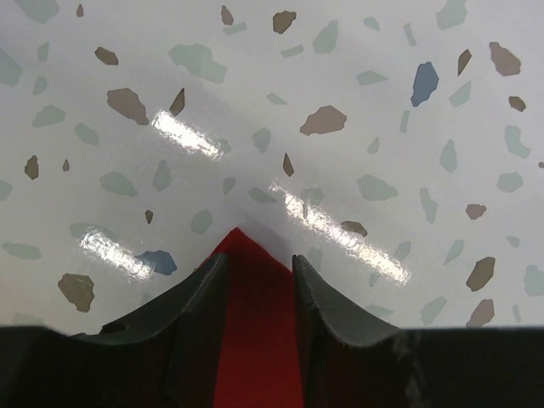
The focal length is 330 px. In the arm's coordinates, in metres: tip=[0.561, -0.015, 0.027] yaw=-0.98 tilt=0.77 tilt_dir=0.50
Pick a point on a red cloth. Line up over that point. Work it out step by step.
Red cloth: pixel (257, 374)
Going straight down, the gripper lands at: (258, 255)
Offset right in the image ≈ 0.000 m
Offset up in the image ≈ -0.061 m
Image right, in the arm's axes = (cos(yaw), sin(yaw)) = (cos(-0.98), sin(-0.98)) = (0.557, -0.830)
Image up, in the arm's axes = (-sin(yaw), cos(yaw)) = (0.830, 0.557)
Move = offset right · image right + offset up · image up = 0.000 · (0.557, -0.830) + (-0.061) · (0.830, 0.557) = (-0.051, -0.034) m
Goal = tip + move = (0.561, -0.015) + (-0.051, -0.034) = (0.510, -0.049) m
Distance to move = √((-0.051)² + (-0.034)²) = 0.061 m
Lined up before moving (within 0.02 m)? 0.061 ≥ 0.02, so no
